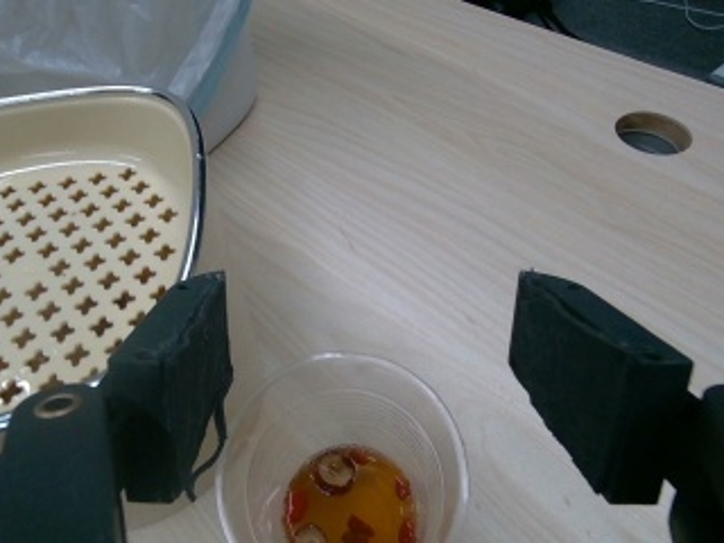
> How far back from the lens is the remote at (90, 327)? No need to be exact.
I can't see the remote here.
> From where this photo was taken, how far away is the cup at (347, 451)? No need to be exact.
20 cm
